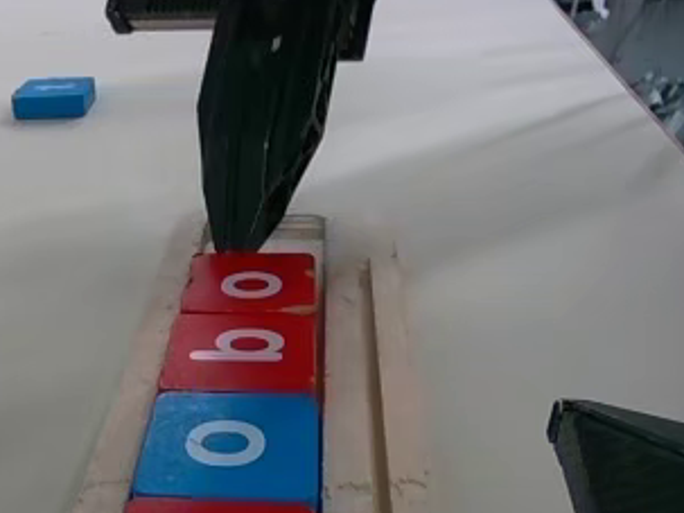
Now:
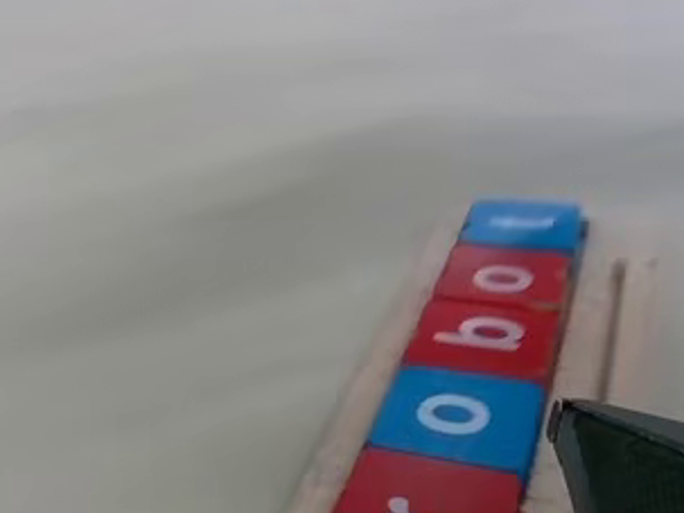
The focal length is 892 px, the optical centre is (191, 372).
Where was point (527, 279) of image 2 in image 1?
[276, 282]
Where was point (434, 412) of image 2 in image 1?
[204, 443]
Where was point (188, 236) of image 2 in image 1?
out of view
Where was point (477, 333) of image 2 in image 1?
[236, 346]
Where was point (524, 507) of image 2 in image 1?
out of view
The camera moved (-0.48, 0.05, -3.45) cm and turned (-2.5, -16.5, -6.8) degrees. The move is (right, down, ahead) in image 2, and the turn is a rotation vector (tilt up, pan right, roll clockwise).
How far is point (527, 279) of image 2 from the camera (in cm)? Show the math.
Same point in image 1: (276, 282)
Lens distortion: small
Without the rotation = (276, 282) rotated by (2.5, 16.5, 6.8) degrees = (565, 262)
Shift in x = 565 − 527 = 38 px
Pixels from centre = 565 − 191 = 374 px
Depth = (focal length × move right − pixels from centre × move ahead) ÷ shift = (892 × (-0.48) − 374 × (-3.45)) ÷ 38 = (-428.16 − (-1290.3)) ÷ 38 = 862.14 ÷ 38 = 22.7 cm
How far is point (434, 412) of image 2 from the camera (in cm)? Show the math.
Same point in image 1: (204, 443)
Lens distortion: small
Without the rotation = (204, 443) rotated by (2.5, 16.5, 6.8) degrees = (462, 423)
Shift in x = 462 − 434 = 28 px
Pixels from centre = 462 − 191 = 271 px
Depth = (focal length × move right − pixels from centre × move ahead) ÷ shift = (892 × (-0.48) − 271 × (-3.45)) ÷ 28 = (-428.16 − (-934.95)) ÷ 28 = 506.79 ÷ 28 = 18.1 cm
